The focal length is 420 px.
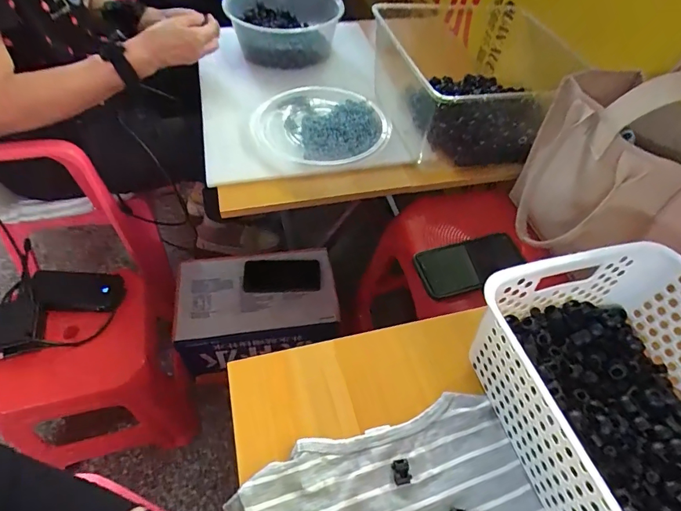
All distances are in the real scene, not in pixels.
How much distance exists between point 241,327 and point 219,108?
0.437 meters

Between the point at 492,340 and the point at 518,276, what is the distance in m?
0.061

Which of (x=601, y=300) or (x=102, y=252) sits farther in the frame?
(x=102, y=252)

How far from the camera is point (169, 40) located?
2.128 ft

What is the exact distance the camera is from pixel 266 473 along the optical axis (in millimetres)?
352

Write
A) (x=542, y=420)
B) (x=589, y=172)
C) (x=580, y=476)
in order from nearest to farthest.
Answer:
(x=580, y=476) < (x=542, y=420) < (x=589, y=172)

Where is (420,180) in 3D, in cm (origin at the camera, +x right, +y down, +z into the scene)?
(12.9, -12.0, 67.1)

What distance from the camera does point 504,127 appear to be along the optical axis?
2.373 ft

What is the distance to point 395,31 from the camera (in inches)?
44.39

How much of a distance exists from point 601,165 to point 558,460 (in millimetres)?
359

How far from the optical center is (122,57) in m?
0.654

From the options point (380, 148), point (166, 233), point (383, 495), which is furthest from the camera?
point (166, 233)

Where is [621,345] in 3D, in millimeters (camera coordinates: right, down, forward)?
(283, 90, 420)

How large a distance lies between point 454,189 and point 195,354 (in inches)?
23.47

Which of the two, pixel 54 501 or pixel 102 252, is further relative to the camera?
pixel 102 252

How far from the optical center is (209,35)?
680 millimetres

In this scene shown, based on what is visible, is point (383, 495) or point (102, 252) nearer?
point (383, 495)

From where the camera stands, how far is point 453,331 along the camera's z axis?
460 mm

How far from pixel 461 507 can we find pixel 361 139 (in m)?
0.547

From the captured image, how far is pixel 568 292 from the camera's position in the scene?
42.3cm

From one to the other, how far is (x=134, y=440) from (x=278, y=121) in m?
0.660

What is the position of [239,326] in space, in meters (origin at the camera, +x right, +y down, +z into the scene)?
(-0.203, 0.141, 0.835)

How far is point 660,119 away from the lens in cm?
54.9
